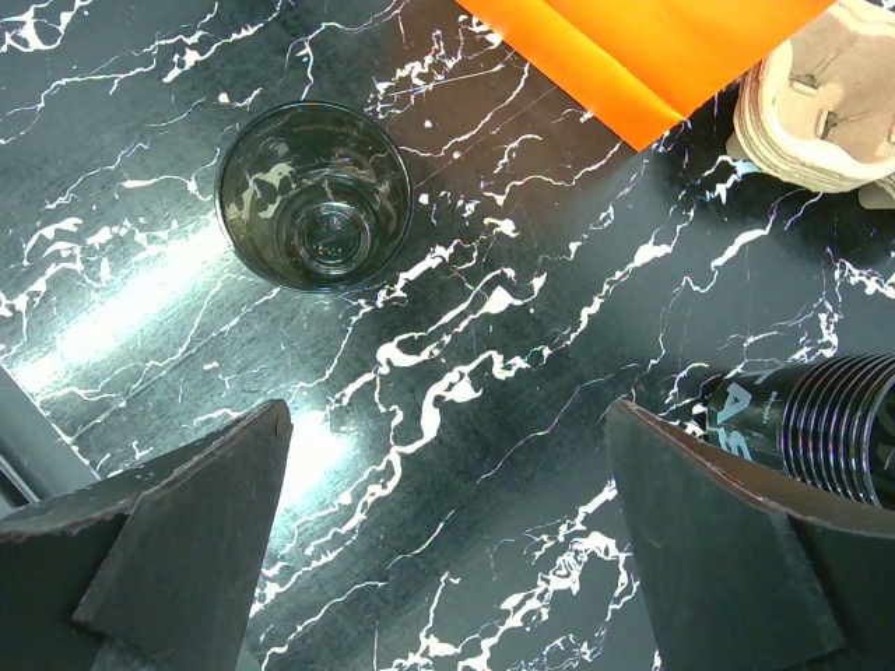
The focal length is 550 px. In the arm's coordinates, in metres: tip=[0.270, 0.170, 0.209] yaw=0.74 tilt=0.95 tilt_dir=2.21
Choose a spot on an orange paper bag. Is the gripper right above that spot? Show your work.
Orange paper bag: at (641, 62)
Spot straight below the gripper: (405, 396)
Error right in the picture ≈ 0.124 m
Error up in the picture ≈ 0.183 m
Picture right, in the arm's axes = (cos(yaw), sin(yaw)) = (cos(0.74), sin(0.74)) = (0.738, 0.674)
Picture up, in the arm's axes = (-sin(yaw), cos(yaw)) = (-0.674, 0.738)
Move = error right × picture right + error up × picture up = 0.124 × (0.738, 0.674) + 0.183 × (-0.674, 0.738) = (-0.032, 0.219) m
New position = tip + move = (0.270, 0.170) + (-0.032, 0.219) = (0.238, 0.389) m
Distance to move = √((-0.032)² + 0.219²) = 0.221 m
Lined up (within 0.02 m)? 0.221 ≥ 0.02, so no
